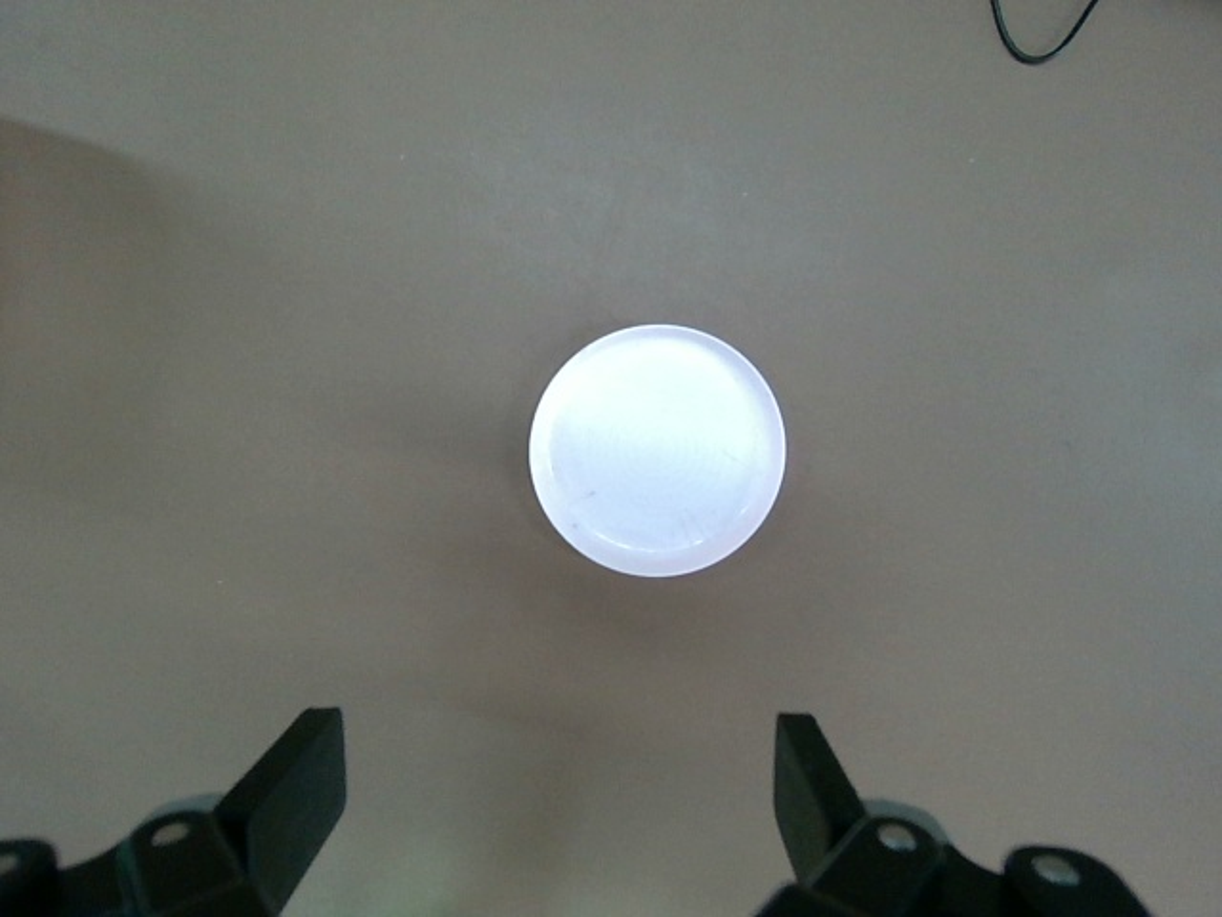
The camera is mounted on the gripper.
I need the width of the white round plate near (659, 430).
Approximately 18.5 cm.

